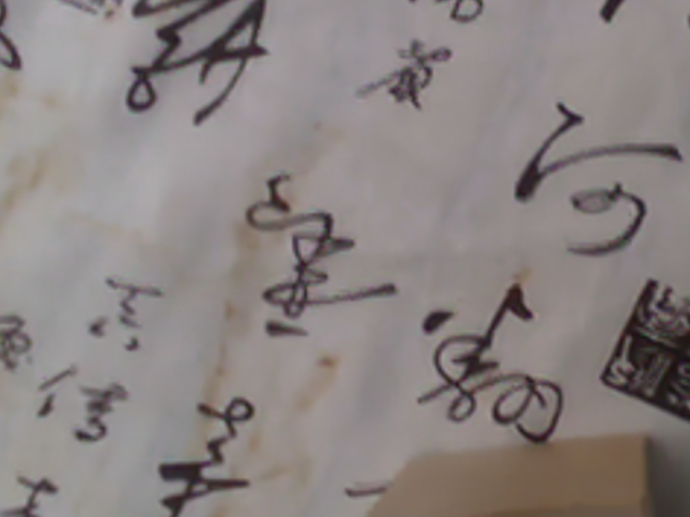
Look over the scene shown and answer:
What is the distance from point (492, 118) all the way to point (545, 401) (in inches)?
2.61

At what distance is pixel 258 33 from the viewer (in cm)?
31.1

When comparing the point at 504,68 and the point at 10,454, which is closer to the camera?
the point at 504,68

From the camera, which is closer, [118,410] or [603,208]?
[603,208]

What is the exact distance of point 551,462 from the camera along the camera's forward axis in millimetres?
283

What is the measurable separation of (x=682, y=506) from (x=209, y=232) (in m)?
0.127

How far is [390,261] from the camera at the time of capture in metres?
0.307

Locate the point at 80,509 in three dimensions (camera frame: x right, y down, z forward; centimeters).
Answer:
(-6.2, 5.9, 32.8)

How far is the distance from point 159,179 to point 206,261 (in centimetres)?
2.2

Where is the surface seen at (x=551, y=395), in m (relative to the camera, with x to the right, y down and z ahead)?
(0.047, 0.032, 0.300)

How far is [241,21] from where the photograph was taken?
31.1 centimetres

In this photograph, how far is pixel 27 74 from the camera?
32.4 centimetres

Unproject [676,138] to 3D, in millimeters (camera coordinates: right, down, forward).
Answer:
(74, -27, 290)

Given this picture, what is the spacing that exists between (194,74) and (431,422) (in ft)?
0.321

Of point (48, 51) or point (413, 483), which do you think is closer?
point (413, 483)

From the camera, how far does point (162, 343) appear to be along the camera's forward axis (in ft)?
1.052

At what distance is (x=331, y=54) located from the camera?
30.7cm

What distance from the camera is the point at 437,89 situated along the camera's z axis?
11.89 inches

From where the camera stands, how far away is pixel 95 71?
320mm

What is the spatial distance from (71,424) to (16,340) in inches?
0.94

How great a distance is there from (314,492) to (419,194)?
0.244 feet
